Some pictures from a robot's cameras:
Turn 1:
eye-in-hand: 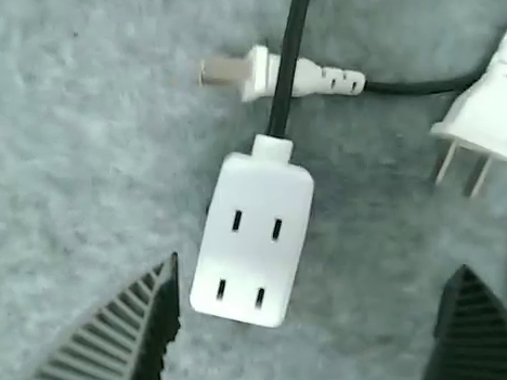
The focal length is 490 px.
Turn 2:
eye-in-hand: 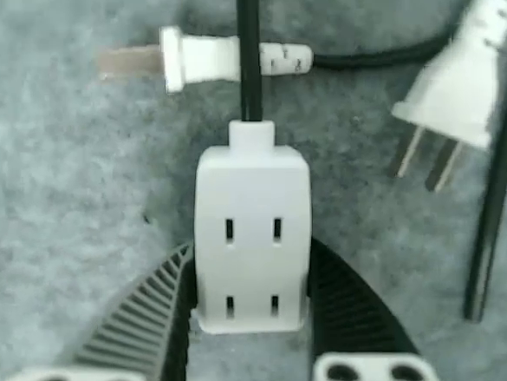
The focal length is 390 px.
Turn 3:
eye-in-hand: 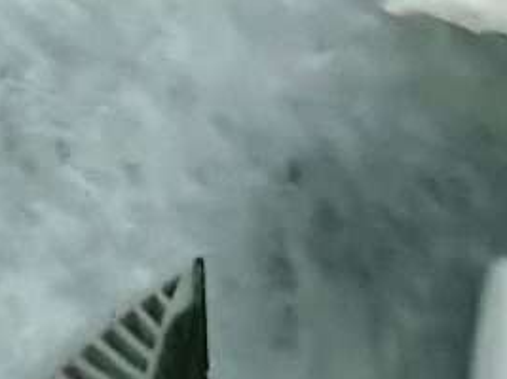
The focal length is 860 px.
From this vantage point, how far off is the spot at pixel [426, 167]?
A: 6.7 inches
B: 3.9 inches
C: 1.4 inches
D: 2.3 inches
A
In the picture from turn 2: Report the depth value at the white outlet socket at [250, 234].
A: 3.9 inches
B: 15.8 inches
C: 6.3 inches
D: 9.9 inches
A
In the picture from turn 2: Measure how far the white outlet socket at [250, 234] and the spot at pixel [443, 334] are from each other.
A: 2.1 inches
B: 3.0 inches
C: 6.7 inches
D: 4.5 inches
B
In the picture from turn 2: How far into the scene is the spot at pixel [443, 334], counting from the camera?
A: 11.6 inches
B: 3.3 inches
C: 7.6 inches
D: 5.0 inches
D
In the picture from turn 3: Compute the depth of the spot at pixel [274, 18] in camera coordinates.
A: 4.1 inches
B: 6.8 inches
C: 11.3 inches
B
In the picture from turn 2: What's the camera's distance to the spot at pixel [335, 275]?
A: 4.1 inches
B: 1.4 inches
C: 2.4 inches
A
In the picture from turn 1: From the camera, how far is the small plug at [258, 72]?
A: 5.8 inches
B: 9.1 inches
A
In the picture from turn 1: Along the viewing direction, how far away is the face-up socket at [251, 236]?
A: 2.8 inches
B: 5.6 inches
B
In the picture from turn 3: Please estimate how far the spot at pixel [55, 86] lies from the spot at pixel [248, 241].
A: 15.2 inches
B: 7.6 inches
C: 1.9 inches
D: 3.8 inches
C
